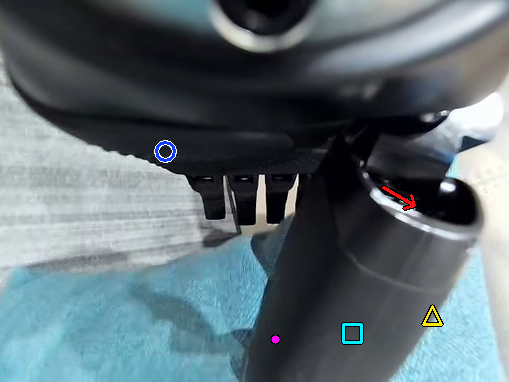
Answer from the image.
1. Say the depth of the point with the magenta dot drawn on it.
about 3.2 in
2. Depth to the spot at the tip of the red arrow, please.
about 2.4 in
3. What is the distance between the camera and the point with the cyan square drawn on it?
about 2.5 in
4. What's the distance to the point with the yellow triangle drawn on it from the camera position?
about 2.5 in
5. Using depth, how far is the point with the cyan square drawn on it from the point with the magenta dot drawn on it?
about 1.1 in
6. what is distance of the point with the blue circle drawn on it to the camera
about 2.9 in
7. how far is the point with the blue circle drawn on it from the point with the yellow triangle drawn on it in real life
about 3.4 in
